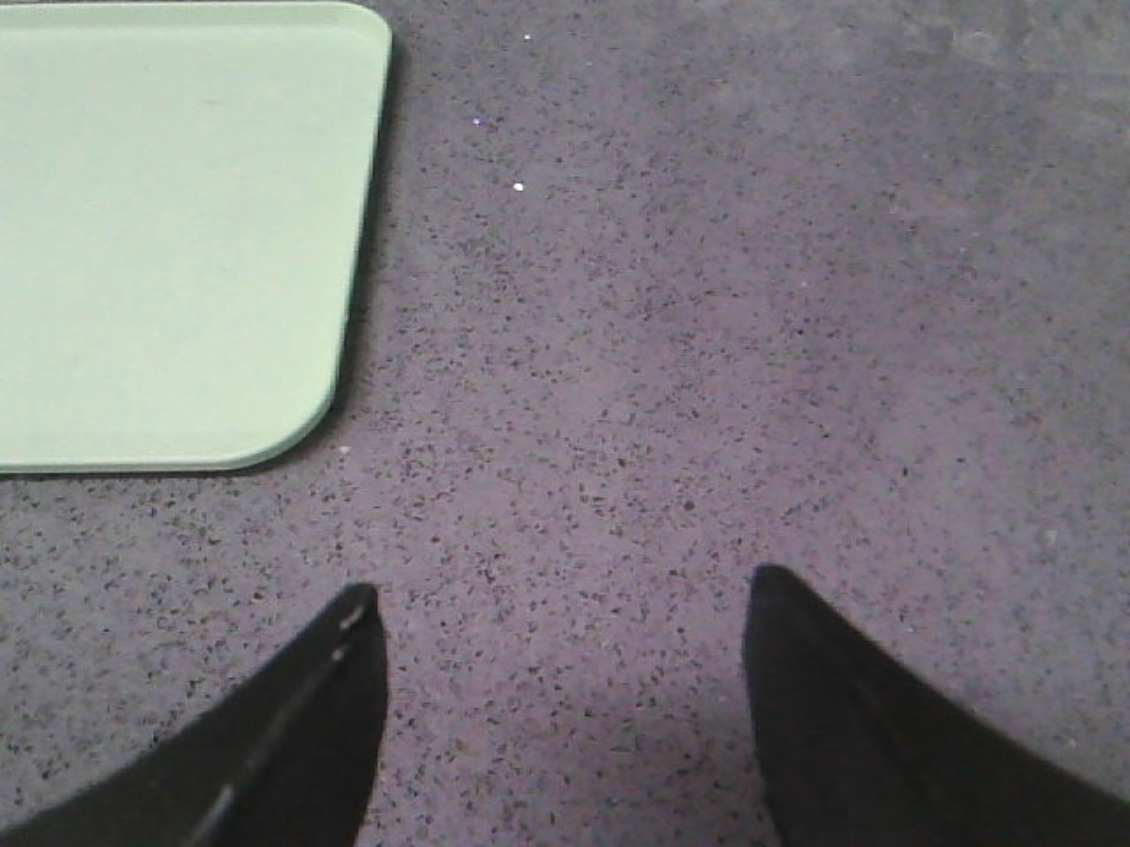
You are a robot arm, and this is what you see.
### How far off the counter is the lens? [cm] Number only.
25.3

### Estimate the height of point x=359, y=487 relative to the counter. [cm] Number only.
0.0

